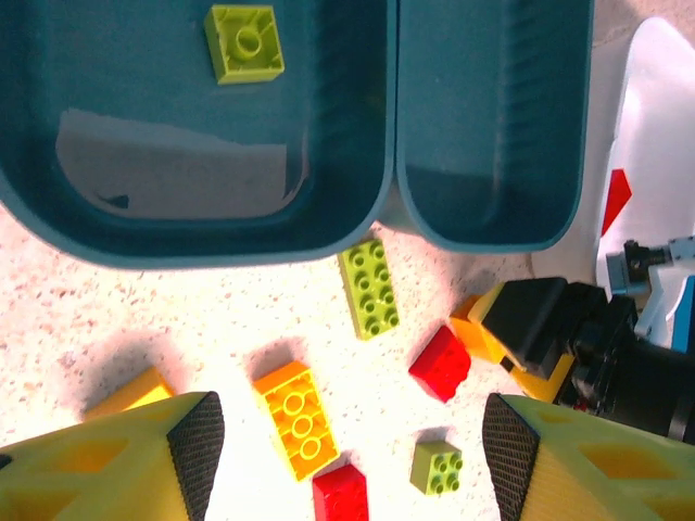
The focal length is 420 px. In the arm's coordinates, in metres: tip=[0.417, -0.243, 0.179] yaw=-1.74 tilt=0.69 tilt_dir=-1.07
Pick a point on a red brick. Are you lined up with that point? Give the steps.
Red brick: at (440, 363)
Going straight down, the gripper lands at: (191, 305)
Error right in the image ≈ 0.169 m
Error up in the image ≈ -0.054 m
Image right, in the arm's axes = (cos(yaw), sin(yaw)) = (cos(-1.74), sin(-1.74)) = (-0.168, -0.986)
Image up, in the arm's axes = (-sin(yaw), cos(yaw)) = (0.986, -0.168)
Move = error right · image right + error up · image up = 0.169 · (-0.168, -0.986) + (-0.054) · (0.986, -0.168) = (-0.082, -0.158) m
New position = tip + move = (0.417, -0.243) + (-0.082, -0.158) = (0.335, -0.401) m
Length of the move = √((-0.082)² + (-0.158)²) = 0.178 m
Lined up (within 0.02 m)? 0.178 ≥ 0.02, so no
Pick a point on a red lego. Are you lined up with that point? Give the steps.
Red lego: at (616, 199)
Going straight down, the gripper lands at: (191, 305)
Error right in the image ≈ 0.374 m
Error up in the image ≈ 0.072 m
Image right, in the arm's axes = (cos(yaw), sin(yaw)) = (cos(-1.74), sin(-1.74)) = (-0.168, -0.986)
Image up, in the arm's axes = (-sin(yaw), cos(yaw)) = (0.986, -0.168)
Move = error right · image right + error up · image up = 0.374 · (-0.168, -0.986) + 0.072 · (0.986, -0.168) = (0.008, -0.381) m
New position = tip + move = (0.417, -0.243) + (0.008, -0.381) = (0.425, -0.624) m
Length of the move = √(0.008² + (-0.381)²) = 0.381 m
Lined up (within 0.02 m)? 0.381 ≥ 0.02, so no
